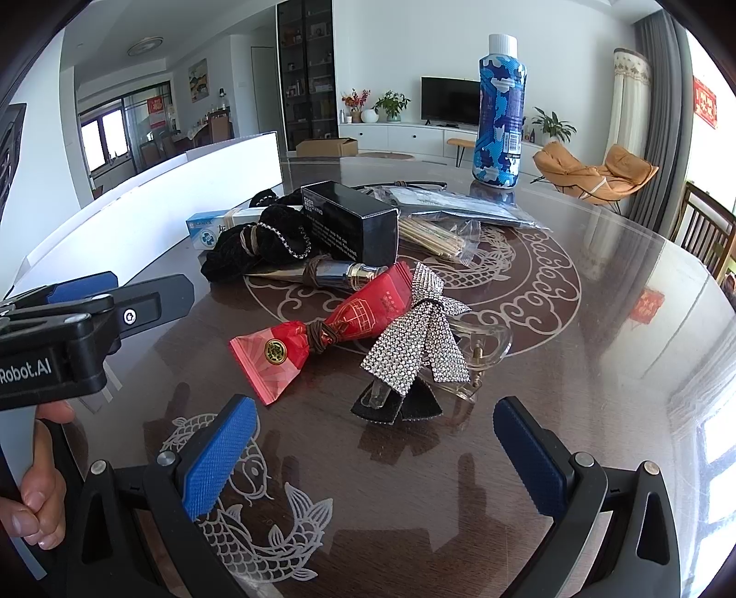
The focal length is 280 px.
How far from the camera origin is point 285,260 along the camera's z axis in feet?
0.782

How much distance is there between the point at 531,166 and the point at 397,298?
3.182 m

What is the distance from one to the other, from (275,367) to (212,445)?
83 millimetres

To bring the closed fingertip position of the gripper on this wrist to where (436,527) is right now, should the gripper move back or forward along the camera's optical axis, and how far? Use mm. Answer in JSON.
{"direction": "back", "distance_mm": 28}

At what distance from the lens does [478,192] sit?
44.1 centimetres

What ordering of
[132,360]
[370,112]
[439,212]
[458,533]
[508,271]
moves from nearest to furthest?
[458,533] → [132,360] → [508,271] → [439,212] → [370,112]

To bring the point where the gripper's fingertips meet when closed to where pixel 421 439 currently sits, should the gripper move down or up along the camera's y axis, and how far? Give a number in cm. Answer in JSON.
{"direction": "down", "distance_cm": 3.1}

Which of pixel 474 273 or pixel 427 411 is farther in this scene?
pixel 474 273

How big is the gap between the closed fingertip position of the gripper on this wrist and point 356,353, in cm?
5.7

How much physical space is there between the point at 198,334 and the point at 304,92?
12.671 feet

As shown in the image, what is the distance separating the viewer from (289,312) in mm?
215

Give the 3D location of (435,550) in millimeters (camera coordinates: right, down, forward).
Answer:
(29, 109, 93)

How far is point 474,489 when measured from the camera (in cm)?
11.5

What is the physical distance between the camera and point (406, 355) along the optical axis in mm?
111

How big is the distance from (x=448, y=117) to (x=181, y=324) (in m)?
3.166

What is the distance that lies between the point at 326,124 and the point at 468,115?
5.708 ft

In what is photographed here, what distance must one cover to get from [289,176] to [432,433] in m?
0.571

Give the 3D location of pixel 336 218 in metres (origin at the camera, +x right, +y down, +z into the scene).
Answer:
(-0.030, -0.080, 0.229)

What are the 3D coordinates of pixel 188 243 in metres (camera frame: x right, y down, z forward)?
(-0.255, -0.096, 0.326)

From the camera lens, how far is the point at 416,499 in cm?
11.3

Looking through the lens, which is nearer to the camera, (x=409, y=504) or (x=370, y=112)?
(x=409, y=504)

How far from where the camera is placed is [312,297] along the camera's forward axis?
22.7 cm

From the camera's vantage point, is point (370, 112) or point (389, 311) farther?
point (370, 112)

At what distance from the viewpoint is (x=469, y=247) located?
277 millimetres

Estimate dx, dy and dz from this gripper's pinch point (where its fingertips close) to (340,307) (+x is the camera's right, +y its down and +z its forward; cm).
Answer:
(-2.1, -4.0, 4.9)

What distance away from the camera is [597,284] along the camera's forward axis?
0.240 m

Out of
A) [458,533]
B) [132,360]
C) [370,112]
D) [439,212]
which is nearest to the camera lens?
[458,533]
